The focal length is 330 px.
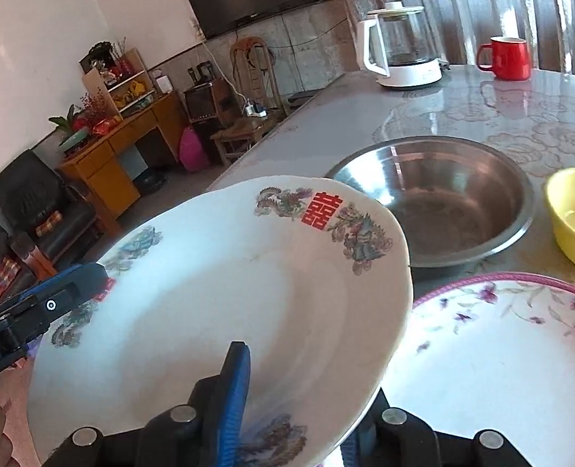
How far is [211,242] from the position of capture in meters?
0.19

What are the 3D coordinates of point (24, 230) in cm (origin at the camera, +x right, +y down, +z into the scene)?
(-200.0, -7.8, 192.3)

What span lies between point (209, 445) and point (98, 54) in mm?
3301

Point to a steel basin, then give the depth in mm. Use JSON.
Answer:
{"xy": [445, 195], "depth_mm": 266}

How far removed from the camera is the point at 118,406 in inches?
5.10

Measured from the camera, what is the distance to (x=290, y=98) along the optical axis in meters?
2.10

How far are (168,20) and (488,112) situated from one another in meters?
2.69

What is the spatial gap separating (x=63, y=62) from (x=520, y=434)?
3385 millimetres

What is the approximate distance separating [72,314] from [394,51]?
644 millimetres

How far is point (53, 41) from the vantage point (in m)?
2.02

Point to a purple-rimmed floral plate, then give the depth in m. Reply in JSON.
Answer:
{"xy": [536, 399], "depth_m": 0.125}

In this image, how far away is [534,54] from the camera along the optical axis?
3.747 ft

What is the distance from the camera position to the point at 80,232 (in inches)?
84.18

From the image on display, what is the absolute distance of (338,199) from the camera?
0.507ft

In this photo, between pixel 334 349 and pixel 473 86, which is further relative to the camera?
pixel 473 86

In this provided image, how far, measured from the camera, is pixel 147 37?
7.826ft

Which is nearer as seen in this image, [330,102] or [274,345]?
[274,345]

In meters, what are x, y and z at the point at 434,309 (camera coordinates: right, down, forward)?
(0.082, 0.041, 0.166)
